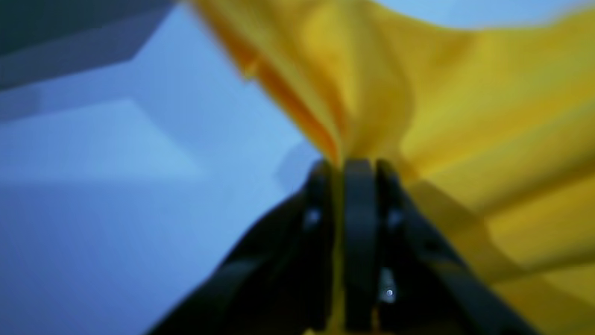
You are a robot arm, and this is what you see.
depth of the surface at column 357, row 207
Report lengths in inches. No need to be exact. 4 inches.
Depth to the surface at column 138, row 68, please. Report lengths in inches. No need to be exact. 13 inches.
20 inches: is the surface at column 175, row 29 farther than that from the camera? No.
depth check: the surface at column 556, row 80 vs the surface at column 42, row 89, which is farther The surface at column 42, row 89.
depth from camera for the surface at column 496, row 271
Report lengths in inches. No need to be exact. 6 inches.
